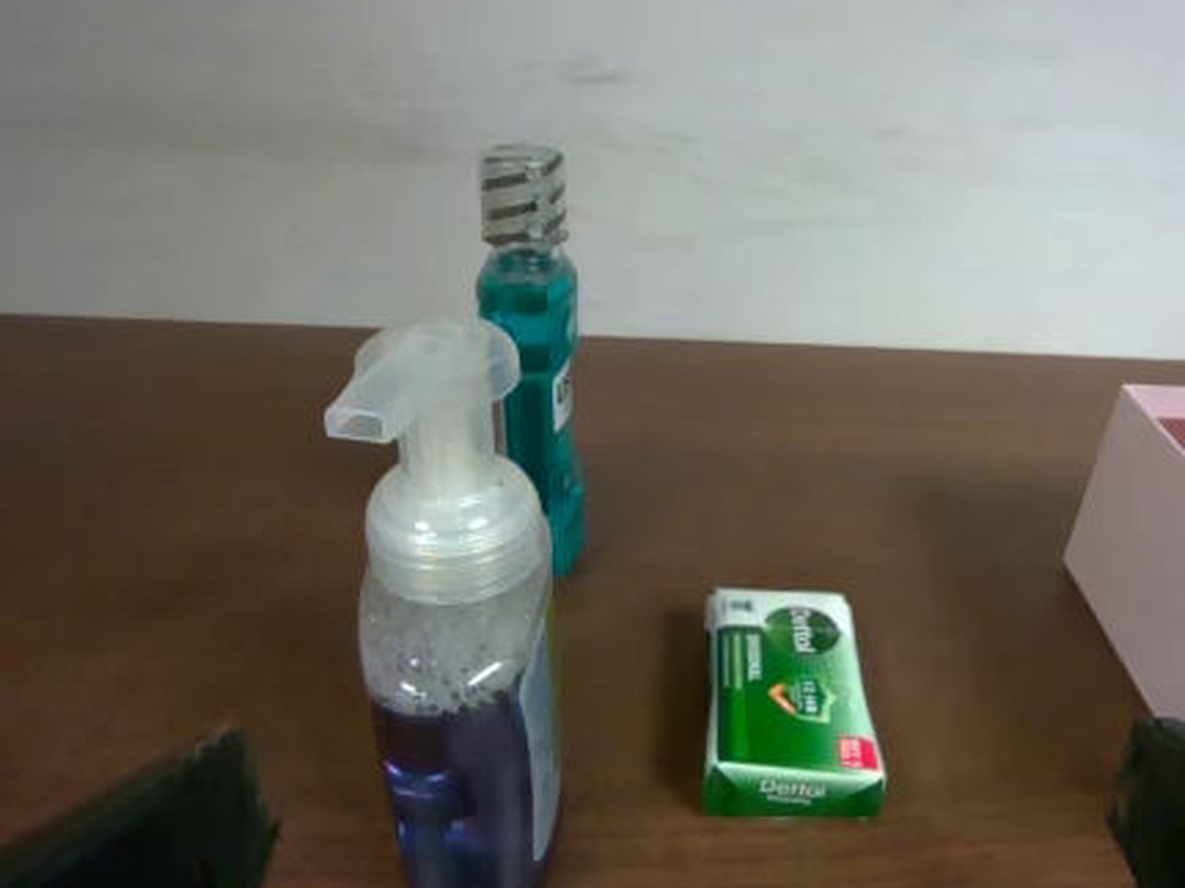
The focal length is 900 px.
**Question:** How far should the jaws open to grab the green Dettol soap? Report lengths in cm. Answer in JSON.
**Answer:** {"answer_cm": 5.2}

